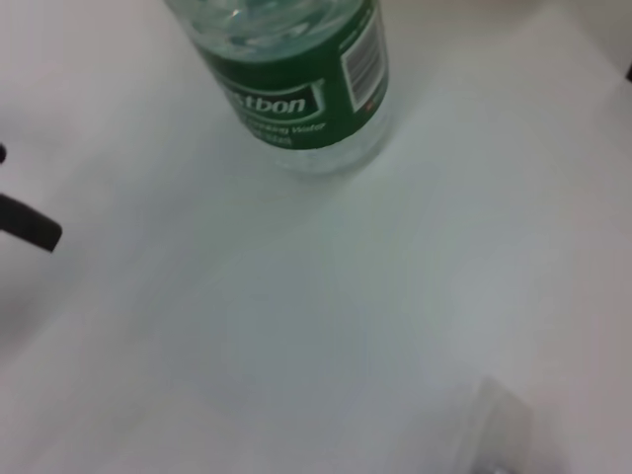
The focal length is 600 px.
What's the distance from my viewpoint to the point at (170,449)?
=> I'd say 216 millimeters.
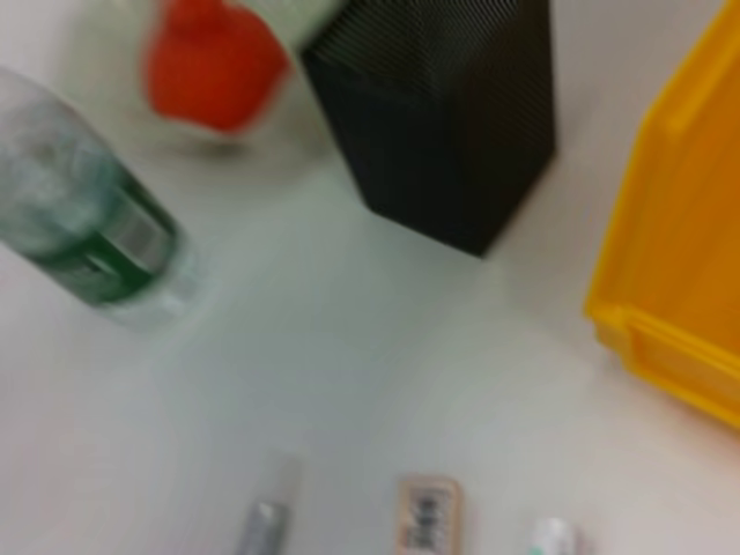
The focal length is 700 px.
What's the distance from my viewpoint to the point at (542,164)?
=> I'd say 333 millimeters.
